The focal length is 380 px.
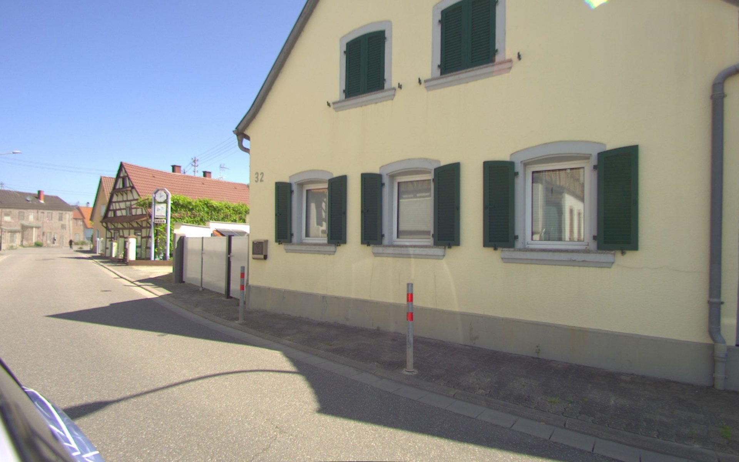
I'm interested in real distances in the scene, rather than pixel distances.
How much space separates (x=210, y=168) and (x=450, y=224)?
3494cm

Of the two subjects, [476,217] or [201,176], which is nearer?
[476,217]

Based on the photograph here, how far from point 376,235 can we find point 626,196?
3.49 meters

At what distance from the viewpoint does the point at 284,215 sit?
765 cm

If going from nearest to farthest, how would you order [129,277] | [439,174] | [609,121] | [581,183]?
[609,121] < [581,183] < [439,174] < [129,277]

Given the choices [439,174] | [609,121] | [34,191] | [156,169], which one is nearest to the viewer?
[609,121]

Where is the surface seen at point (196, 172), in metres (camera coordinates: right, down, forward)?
(-15.16, -5.04, 34.73)

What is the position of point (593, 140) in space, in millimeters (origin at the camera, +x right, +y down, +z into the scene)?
(2855, -1071, 4764)

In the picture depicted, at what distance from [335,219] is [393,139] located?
173cm

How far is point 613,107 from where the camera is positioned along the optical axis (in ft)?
15.1

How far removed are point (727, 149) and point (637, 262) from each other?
1404 mm

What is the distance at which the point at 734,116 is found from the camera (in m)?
4.00

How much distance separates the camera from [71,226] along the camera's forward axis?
239ft

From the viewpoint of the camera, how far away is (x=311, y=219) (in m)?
7.74

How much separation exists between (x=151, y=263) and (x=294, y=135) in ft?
51.2

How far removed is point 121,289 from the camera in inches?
386

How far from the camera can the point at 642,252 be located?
4.42 m

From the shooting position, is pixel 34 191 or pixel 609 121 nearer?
pixel 609 121

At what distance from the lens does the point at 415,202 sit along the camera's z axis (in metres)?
6.44

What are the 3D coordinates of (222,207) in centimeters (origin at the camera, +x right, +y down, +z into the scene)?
(-996, -153, 2714)

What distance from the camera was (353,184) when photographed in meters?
6.77

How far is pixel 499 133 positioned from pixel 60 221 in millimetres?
87369

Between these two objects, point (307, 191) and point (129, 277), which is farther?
point (129, 277)
